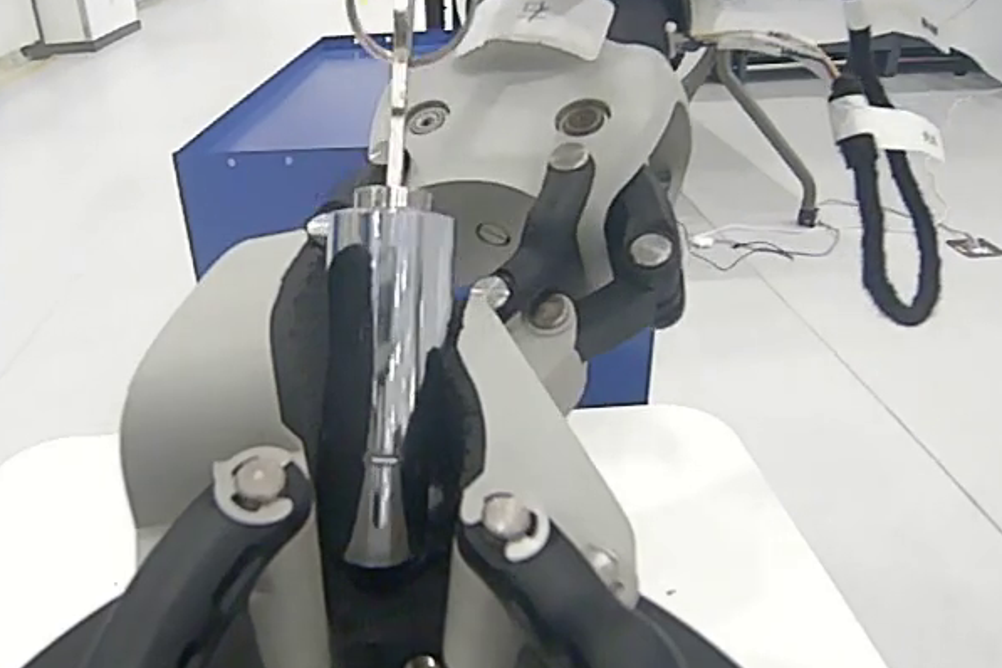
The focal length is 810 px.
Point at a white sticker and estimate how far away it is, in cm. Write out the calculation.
Position in the image: (573, 20)
Edges: (471, 17), (609, 23)
Span in pixels = sqrt((609 - 471)^2 + (23 - 17)^2) = 138 px
Actual span ≈ 3.3 cm
Distance from the camera = focal length * actual span / span in pixels = 810 * 3.3 / 138 = 19.4 cm
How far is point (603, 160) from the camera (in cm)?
16.8
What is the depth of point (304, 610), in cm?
9.1
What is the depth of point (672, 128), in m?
0.178
